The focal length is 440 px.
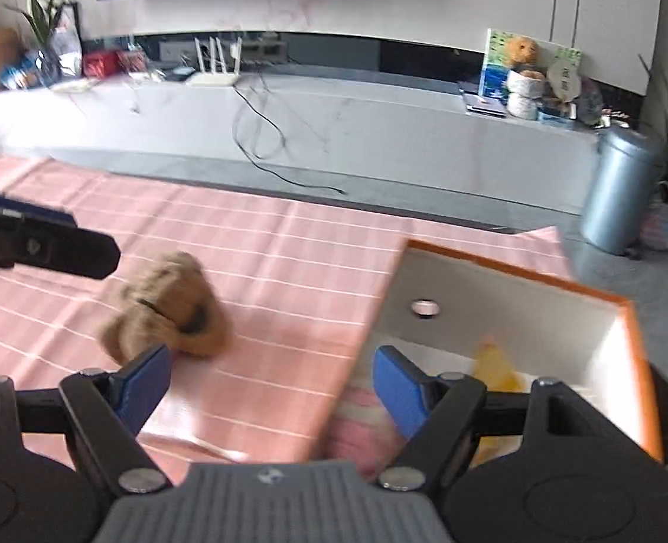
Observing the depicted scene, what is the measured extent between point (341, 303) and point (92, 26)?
2.026 metres

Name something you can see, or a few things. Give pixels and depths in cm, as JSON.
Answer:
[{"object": "brown plush toy", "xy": [168, 316], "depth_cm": 36.7}, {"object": "yellow packet", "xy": [497, 367], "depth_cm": 31.9}]

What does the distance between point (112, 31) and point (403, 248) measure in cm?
200.4

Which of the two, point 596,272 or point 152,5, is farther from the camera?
point 152,5

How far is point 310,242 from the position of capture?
54.4cm

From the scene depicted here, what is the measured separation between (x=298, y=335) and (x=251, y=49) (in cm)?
153.8

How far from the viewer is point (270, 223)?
1.879 feet

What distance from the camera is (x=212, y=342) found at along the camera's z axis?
0.386m

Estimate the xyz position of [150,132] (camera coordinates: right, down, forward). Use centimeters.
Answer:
(-74.8, -57.2, 164.4)

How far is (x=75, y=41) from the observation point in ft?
5.416

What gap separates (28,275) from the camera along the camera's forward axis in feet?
1.481

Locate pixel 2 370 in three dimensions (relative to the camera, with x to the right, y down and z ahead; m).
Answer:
(-0.321, 0.104, 0.337)

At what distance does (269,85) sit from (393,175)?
569mm

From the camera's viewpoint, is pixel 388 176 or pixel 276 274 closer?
pixel 276 274

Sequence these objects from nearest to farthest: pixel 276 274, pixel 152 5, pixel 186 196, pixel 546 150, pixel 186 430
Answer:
pixel 186 430 → pixel 276 274 → pixel 186 196 → pixel 546 150 → pixel 152 5

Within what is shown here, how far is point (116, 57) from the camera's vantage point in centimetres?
170.6

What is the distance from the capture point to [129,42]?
1.669 m

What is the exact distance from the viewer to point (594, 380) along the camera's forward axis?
13.50 inches
